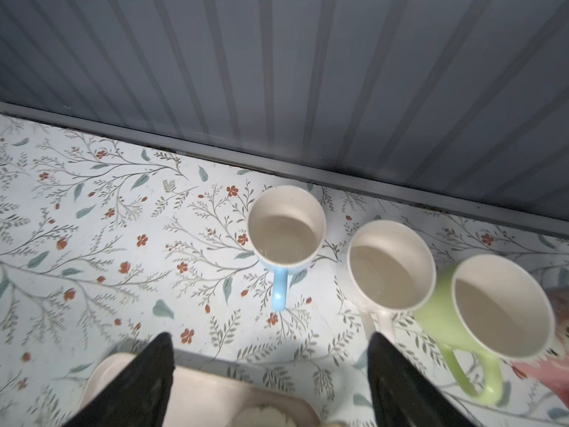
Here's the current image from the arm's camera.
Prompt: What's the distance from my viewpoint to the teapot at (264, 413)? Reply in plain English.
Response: It's 235 mm away.

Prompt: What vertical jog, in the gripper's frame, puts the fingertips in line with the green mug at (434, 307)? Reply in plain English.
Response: The up/down offset of the green mug at (434, 307) from the tool axis, in gripper coordinates, is 108 mm down.

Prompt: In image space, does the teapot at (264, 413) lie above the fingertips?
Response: No.

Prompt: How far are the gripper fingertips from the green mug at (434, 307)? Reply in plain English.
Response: The fingertips are 228 mm from the green mug at (434, 307).

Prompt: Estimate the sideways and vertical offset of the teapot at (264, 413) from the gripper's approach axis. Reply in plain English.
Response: Aligning the claw with the teapot at (264, 413) in gripper coordinates takes 10 mm left and 182 mm down.

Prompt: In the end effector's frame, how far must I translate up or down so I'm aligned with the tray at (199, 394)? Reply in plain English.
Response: In the end effector's frame, the vertical correction needed to align with the tray at (199, 394) is 210 mm down.

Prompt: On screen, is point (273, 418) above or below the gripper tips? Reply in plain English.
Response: Point (273, 418) appears below the gripper tips in the 2D image.

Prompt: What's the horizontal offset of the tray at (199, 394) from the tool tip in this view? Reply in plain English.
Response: It's 83 mm left.

